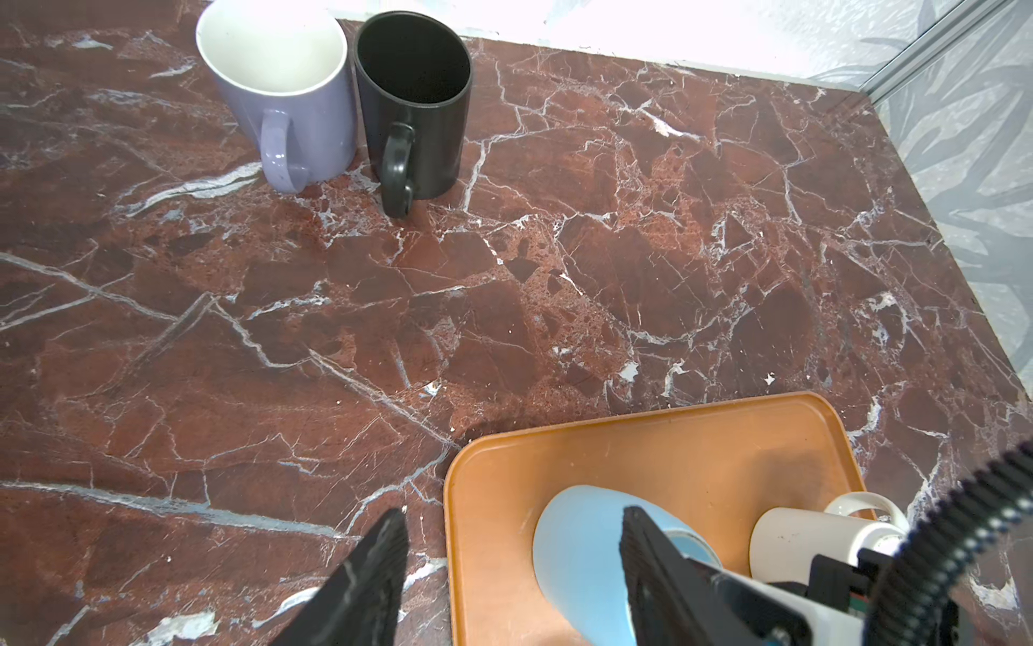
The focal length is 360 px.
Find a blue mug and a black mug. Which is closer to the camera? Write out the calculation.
Blue mug: at (579, 568), depth ≈ 19.3 cm
Black mug: at (414, 65), depth ≈ 28.7 cm
Comparison: 19.3 < 28.7
Answer: blue mug
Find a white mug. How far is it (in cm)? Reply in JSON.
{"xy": [794, 534], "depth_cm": 27.5}
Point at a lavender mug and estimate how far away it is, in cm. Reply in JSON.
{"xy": [270, 46], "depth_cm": 26.7}
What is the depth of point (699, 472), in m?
0.310
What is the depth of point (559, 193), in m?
0.368
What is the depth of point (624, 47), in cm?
49.0
